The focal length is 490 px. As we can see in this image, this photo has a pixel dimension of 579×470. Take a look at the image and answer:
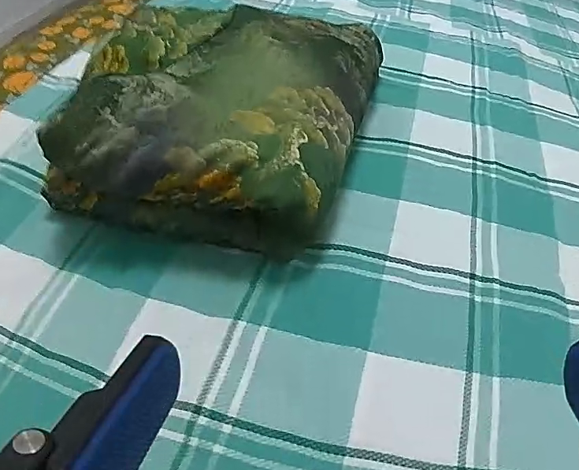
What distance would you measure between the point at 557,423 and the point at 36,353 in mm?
388

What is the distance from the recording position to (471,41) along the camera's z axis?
734 millimetres

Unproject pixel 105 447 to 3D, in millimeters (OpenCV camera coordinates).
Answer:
(-35, 39, 78)

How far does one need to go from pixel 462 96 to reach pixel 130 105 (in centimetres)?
45.5

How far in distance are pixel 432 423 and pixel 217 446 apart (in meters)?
0.145

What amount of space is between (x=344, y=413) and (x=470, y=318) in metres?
0.133

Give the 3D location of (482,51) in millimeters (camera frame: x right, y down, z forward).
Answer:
(313, -304, 712)

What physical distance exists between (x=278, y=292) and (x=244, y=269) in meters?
0.033

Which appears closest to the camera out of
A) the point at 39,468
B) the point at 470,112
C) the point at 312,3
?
the point at 39,468

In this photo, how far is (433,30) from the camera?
2.484 feet

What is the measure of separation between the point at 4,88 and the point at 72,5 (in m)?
1.960

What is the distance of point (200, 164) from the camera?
316mm

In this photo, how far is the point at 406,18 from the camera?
78.4 cm

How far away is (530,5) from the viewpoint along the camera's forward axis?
0.930 m

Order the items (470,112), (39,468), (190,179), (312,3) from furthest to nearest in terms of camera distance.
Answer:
(312,3)
(470,112)
(190,179)
(39,468)

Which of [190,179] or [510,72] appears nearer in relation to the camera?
[190,179]

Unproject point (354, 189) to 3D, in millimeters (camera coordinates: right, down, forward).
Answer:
(63, -44, 465)

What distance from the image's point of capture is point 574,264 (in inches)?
15.97

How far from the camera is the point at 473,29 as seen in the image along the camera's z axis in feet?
2.551

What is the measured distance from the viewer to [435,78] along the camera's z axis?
0.633 m

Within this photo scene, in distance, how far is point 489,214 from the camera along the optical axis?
0.449 m

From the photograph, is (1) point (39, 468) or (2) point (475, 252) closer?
(1) point (39, 468)

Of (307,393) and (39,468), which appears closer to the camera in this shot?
(39,468)
